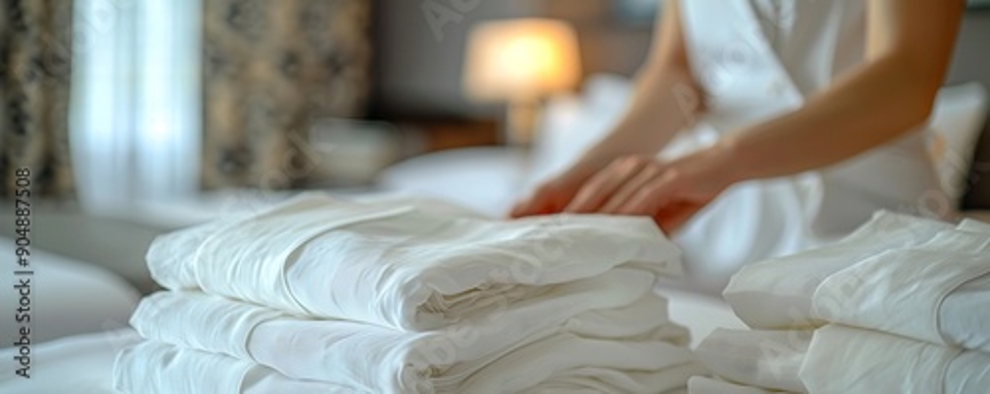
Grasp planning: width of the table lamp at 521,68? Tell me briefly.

Around 0.31 metres across.

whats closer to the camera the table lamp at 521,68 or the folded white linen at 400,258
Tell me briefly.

Closer: the folded white linen

